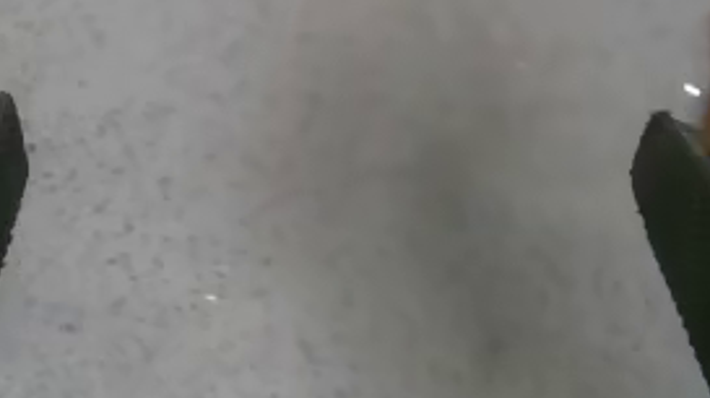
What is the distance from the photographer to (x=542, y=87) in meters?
0.410

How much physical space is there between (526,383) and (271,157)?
0.494 ft

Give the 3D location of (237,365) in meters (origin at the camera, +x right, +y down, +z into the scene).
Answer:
(-0.052, 0.073, 0.370)

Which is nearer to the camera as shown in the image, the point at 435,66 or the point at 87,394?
the point at 87,394

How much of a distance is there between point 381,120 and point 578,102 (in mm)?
94

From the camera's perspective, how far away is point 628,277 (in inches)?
15.44

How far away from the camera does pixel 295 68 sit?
0.402 m

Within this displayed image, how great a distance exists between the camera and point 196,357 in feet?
1.212

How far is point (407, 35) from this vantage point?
0.410m

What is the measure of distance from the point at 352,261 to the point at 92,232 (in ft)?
0.391

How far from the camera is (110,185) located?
0.383 m

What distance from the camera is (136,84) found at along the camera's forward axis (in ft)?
1.294

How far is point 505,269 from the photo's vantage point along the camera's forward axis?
389 mm

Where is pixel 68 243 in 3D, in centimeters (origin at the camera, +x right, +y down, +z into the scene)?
(-13.1, 2.0, 37.5)

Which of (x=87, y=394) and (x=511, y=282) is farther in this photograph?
(x=511, y=282)

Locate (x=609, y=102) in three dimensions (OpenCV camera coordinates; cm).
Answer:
(11.8, -4.6, 41.1)

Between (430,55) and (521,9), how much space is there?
0.168ft

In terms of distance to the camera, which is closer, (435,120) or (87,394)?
(87,394)

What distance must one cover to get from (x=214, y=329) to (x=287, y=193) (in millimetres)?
70

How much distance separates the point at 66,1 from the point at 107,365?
6.99 inches

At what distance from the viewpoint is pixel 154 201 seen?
383mm
